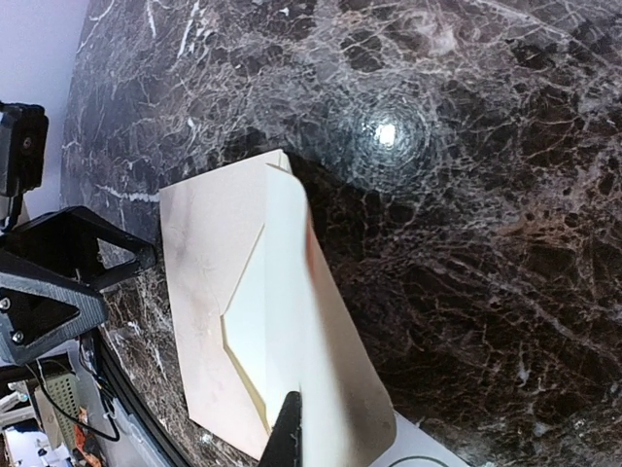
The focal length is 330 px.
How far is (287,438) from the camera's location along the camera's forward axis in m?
0.066

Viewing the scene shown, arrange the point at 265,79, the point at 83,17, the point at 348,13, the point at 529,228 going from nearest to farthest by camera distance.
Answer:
the point at 529,228 < the point at 348,13 < the point at 265,79 < the point at 83,17

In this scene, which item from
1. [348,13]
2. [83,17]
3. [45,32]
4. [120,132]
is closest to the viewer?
[348,13]

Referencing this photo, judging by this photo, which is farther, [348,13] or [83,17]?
[83,17]

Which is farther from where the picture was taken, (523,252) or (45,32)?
(45,32)

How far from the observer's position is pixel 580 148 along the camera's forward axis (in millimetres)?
63

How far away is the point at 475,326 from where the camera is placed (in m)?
0.086

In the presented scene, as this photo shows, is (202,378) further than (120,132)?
No

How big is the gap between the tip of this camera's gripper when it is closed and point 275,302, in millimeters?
46

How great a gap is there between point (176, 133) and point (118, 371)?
288mm

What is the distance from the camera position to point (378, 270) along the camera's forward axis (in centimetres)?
10.6

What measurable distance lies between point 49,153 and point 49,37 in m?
0.209

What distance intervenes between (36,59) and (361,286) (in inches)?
24.90

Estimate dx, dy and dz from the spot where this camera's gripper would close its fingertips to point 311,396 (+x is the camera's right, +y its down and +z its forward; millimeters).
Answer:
(2, -11, -16)

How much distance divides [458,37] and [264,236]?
102 mm

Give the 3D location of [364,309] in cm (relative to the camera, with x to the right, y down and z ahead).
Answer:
(2.2, 2.6, 11.1)

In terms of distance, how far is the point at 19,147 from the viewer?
0.463ft

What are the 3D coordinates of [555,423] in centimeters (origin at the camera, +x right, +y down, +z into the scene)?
(7.6, 5.7, 6.8)

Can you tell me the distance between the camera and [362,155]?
106 millimetres

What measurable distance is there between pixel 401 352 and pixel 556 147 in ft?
0.258

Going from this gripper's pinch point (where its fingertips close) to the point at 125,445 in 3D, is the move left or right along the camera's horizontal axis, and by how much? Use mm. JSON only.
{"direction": "left", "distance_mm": 46}

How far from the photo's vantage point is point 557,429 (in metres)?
0.068

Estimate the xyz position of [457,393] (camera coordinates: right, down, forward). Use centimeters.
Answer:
(4.5, 4.6, 8.2)

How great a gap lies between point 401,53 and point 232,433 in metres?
0.207

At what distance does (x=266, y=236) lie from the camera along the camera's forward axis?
0.134m

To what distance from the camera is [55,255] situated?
0.190 meters

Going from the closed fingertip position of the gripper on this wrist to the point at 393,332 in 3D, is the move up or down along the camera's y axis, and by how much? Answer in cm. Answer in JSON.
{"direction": "up", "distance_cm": 2.0}
